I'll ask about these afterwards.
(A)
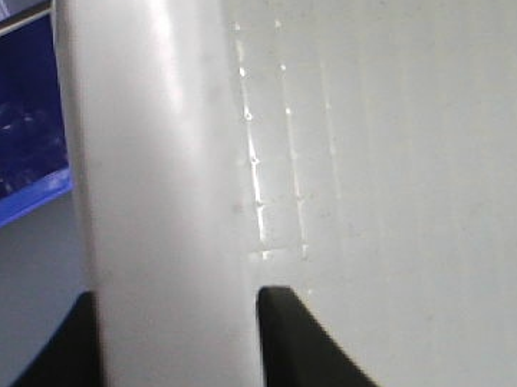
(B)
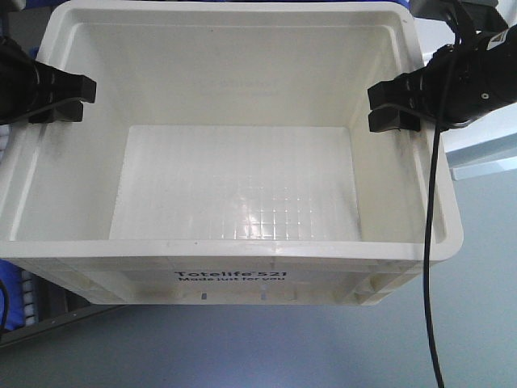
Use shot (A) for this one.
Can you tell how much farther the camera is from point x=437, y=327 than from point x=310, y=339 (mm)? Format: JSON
{"result_mm": 210}
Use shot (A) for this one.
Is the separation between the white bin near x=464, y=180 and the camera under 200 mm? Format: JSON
{"result": false}
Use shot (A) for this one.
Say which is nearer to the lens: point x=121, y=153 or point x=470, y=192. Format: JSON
{"result": "point x=121, y=153"}
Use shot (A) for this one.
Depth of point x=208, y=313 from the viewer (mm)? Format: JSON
{"result_mm": 87}
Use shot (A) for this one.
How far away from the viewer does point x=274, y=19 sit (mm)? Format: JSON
{"result_mm": 289}
